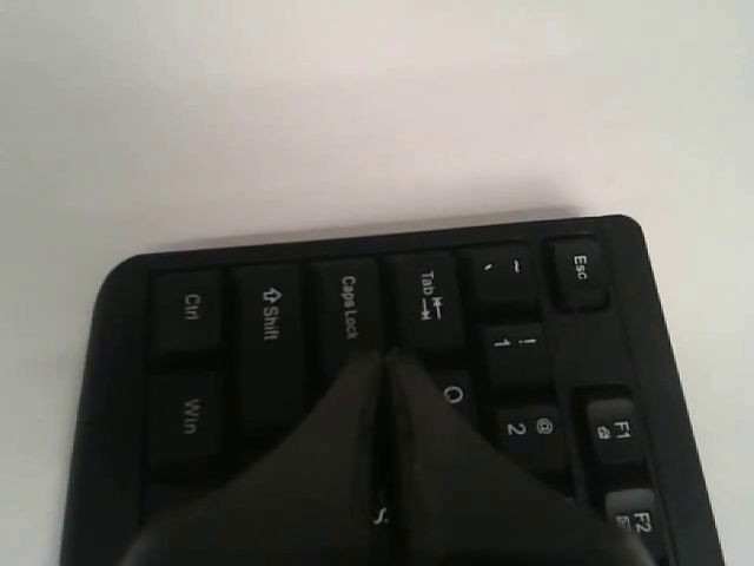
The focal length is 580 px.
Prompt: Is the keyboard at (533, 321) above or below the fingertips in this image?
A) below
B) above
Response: B

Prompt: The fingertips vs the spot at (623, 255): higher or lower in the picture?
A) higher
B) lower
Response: B

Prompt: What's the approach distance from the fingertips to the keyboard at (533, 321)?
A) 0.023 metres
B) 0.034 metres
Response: A

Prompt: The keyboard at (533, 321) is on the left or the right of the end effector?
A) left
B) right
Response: B

